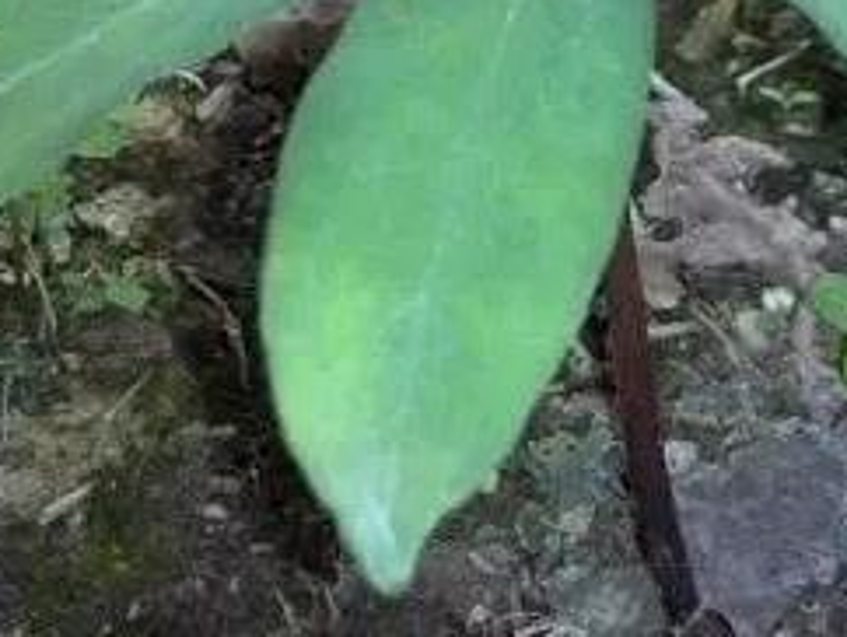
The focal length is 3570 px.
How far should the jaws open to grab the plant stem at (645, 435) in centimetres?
0.6
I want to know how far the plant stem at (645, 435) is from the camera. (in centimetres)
58.3
